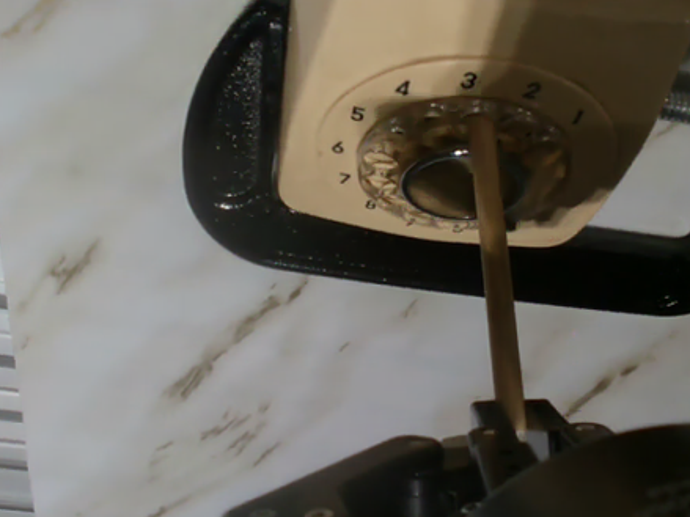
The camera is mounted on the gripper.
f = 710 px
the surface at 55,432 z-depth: 458 millimetres
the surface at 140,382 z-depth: 432 millimetres
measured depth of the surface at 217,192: 341 millimetres
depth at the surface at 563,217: 288 millimetres
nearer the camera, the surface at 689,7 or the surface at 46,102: the surface at 689,7
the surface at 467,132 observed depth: 235 millimetres
